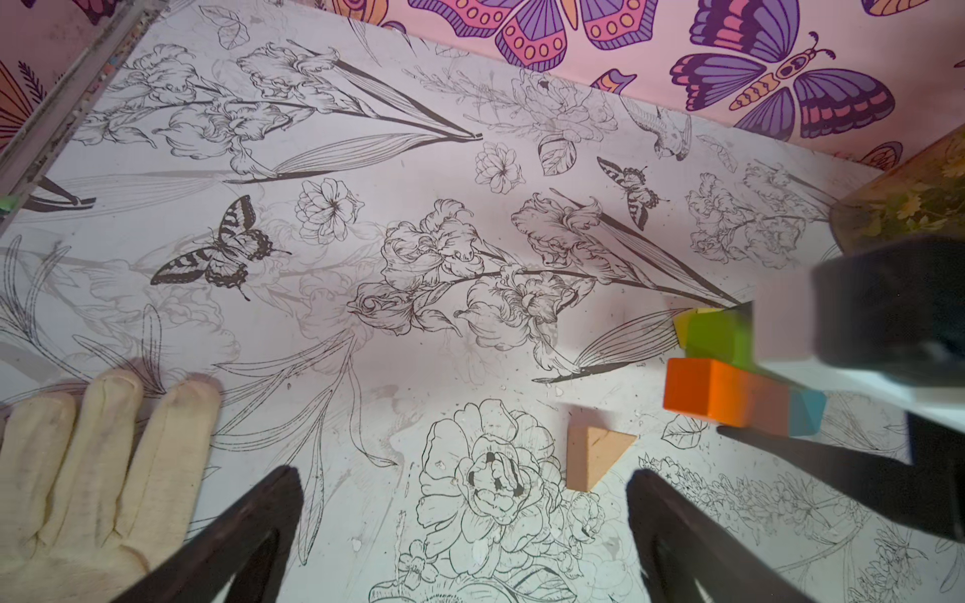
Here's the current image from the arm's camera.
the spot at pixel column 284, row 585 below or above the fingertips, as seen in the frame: Below.
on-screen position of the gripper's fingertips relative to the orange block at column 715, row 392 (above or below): Below.
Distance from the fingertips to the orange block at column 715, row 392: 15.6 centimeters.
